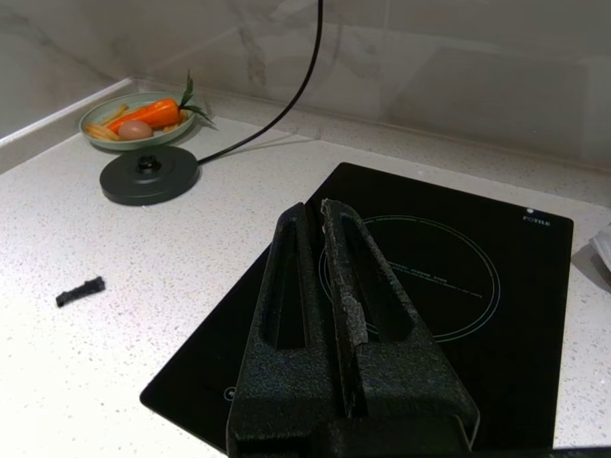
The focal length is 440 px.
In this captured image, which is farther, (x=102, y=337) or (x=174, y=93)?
(x=174, y=93)

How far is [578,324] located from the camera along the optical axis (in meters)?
0.43

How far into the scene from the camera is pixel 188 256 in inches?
19.83

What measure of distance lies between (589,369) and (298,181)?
0.40 metres

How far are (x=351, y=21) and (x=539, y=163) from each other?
0.32 m

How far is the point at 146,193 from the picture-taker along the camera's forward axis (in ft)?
1.91

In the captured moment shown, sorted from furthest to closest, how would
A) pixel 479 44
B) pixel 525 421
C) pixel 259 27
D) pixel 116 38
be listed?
pixel 116 38, pixel 259 27, pixel 479 44, pixel 525 421

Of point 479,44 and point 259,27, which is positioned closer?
point 479,44

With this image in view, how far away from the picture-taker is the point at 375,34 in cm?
59.3

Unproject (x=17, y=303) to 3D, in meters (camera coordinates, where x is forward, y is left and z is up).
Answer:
(0.452, 0.309, -0.080)

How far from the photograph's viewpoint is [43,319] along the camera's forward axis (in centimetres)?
43.4

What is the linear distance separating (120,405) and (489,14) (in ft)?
1.87

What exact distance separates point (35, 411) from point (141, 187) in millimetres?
314

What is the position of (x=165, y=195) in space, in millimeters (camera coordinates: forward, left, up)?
(589, 192, 46)

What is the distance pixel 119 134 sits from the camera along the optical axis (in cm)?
68.7

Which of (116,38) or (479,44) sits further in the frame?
(116,38)

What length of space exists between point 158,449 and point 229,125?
1.788 feet

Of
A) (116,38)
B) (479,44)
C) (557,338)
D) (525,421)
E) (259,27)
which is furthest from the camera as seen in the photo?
(116,38)

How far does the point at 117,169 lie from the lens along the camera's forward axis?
627 millimetres

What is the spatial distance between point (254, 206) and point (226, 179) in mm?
83

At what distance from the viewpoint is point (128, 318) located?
435 millimetres

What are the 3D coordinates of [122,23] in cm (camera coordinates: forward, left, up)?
(77.4, 33.3, 37.3)

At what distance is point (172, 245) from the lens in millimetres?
519
